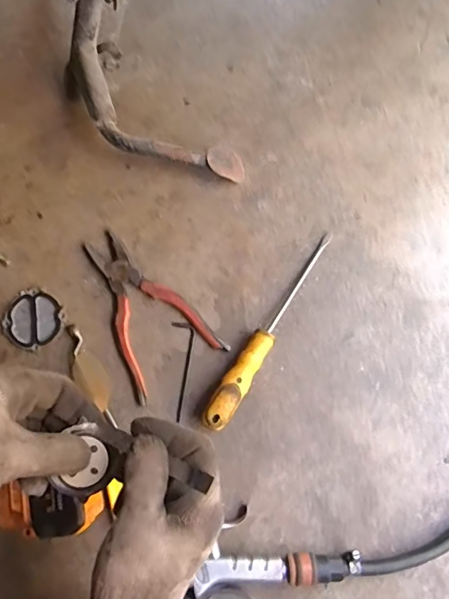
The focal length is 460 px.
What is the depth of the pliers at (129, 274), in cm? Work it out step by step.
Edge pixels: (83, 243), (228, 350)
Actual size parallel to the image plane ≈ 19.6 cm
Size in the image = √((228 - 83)² + (350 - 243)²) = 180 px
Depth = focal length × actual size / size in the image = 460 × 19.6 / 180 = 50.1 cm
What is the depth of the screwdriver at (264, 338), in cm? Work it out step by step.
Edge pixels: (330, 234), (208, 427)
Actual size parallel to the image plane ≈ 24.3 cm
Size in the image = √((330 - 208)² + (427 - 234)²) = 228 px
Depth = focal length × actual size / size in the image = 460 × 24.3 / 228 = 49.0 cm
